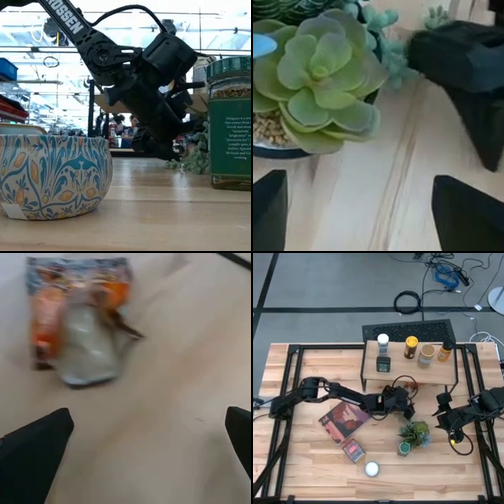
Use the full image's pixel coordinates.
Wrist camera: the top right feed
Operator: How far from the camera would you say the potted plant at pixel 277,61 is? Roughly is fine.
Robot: 15 cm
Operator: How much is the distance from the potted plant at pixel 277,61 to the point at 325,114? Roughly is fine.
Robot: 3 cm
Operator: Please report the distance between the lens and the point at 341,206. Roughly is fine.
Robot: 23 cm
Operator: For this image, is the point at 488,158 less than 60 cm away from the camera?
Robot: yep
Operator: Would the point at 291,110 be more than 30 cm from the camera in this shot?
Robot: nope
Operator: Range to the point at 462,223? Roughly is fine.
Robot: 9 cm
